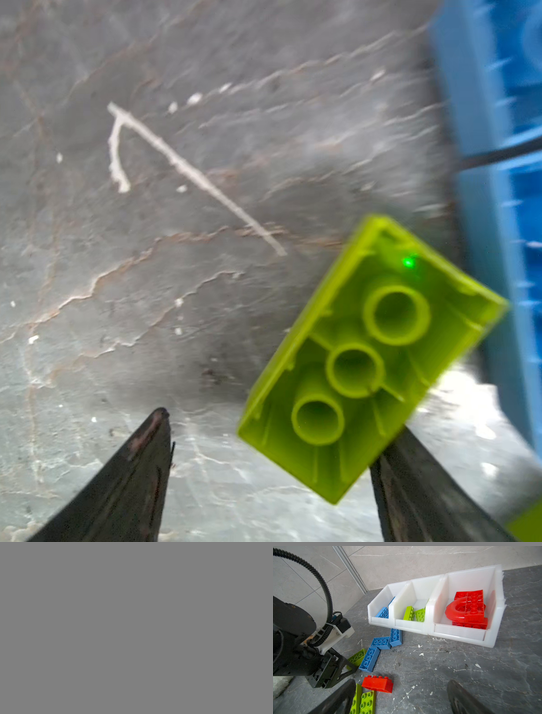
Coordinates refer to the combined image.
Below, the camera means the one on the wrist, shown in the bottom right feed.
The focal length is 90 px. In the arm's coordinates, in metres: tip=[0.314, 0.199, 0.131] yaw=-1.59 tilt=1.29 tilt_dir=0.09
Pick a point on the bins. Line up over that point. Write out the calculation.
Bins: at (459, 633)
Spot straight below the gripper: (424, 706)
Error right in the image ≈ 0.099 m
Error up in the image ≈ 0.100 m
Image right, in the arm's axes = (cos(yaw), sin(yaw)) = (cos(-1.59), sin(-1.59)) = (-0.019, -1.000)
Image up, in the arm's axes = (-sin(yaw), cos(yaw)) = (1.000, -0.019)
Move = error right × image right + error up × image up = 0.099 × (-0.019, -1.000) + 0.100 × (1.000, -0.019) = (0.098, -0.101) m
New position = tip + move = (0.314, 0.199) + (0.098, -0.101) = (0.412, 0.098) m
Length of the move = √(0.098² + (-0.101)²) = 0.141 m
Lined up before the move (within 0.02 m)? 0.141 ≥ 0.02, so no
